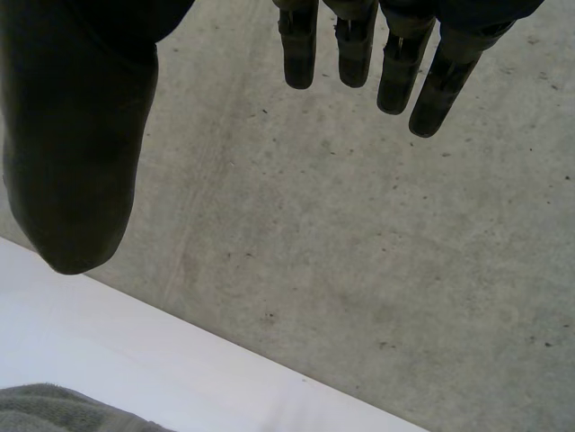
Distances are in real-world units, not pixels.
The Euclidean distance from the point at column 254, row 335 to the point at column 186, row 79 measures 50.3 cm.
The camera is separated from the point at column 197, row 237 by 68.3 cm.
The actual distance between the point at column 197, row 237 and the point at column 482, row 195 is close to 50.9 cm.
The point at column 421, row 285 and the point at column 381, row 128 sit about 27.6 cm from each other.
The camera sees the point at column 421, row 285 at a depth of 59.7 cm.
